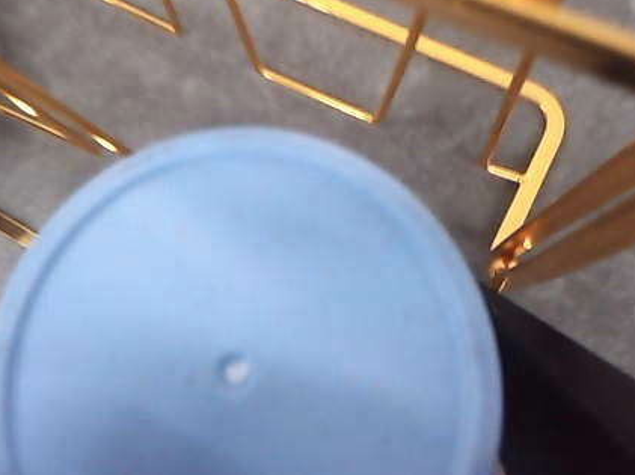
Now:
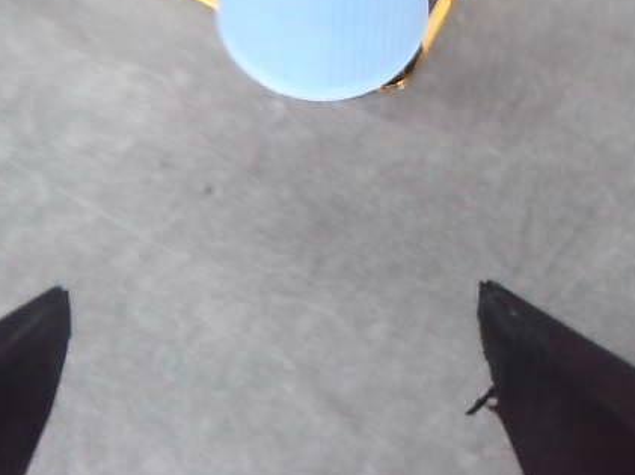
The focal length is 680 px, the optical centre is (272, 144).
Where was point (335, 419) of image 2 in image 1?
out of view
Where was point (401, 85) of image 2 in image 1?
hidden
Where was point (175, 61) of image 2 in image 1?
hidden
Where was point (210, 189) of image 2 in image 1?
out of view
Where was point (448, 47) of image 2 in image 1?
hidden
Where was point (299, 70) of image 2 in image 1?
out of view
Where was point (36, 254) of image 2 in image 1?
out of view
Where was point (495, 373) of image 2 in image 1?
on the gripper
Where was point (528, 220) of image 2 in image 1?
out of view
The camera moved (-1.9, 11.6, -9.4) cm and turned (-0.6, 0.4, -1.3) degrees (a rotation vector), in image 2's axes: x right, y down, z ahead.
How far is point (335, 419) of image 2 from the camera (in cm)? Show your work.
Match in image 1: out of view, so can't triangulate
Depth by eye ≈ 26.0 cm
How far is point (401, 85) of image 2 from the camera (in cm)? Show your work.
Match in image 1: hidden, so can't triangulate
Depth by eye ≈ 29.6 cm
